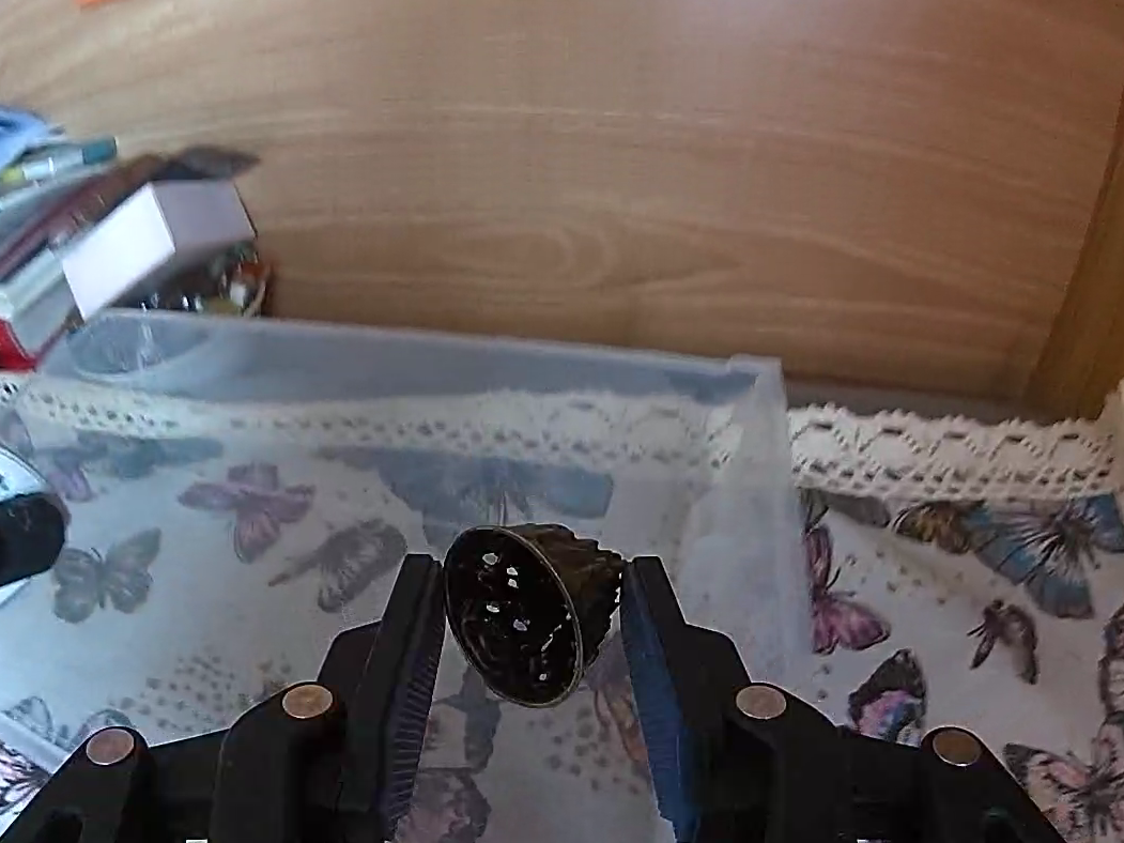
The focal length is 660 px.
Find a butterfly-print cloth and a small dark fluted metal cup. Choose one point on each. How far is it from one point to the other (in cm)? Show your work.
Butterfly-print cloth: at (1027, 566), depth ≈ 20.4 cm
Small dark fluted metal cup: at (529, 614), depth ≈ 11.3 cm
Offset across the image ≈ 20.1 cm
Depth offset = 20.4 - 11.3 = 9.1 cm
Straight-line distance = √(offset across the image² + depth offset²) = √(20.1² + 9.1²) = 22.1 cm
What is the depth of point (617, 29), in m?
0.23
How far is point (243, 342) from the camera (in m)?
0.23
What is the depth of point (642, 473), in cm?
25.3
